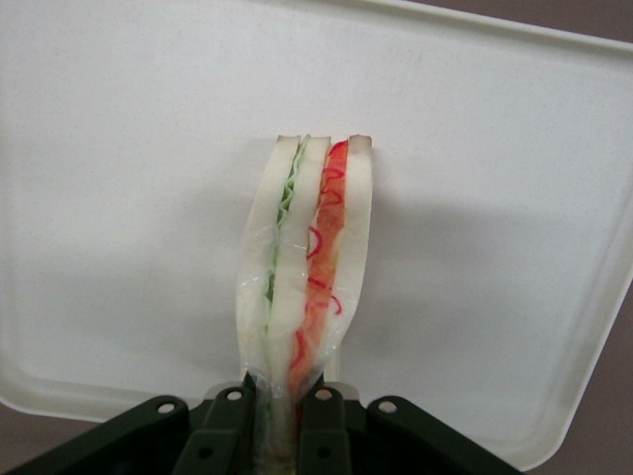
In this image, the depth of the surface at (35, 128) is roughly 8 inches.
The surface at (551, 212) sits 9 inches from the camera.
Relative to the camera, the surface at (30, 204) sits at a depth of 9 inches.
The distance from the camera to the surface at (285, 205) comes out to 6 inches.
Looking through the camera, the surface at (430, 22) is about 8 inches away.
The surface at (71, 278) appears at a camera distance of 9 inches.
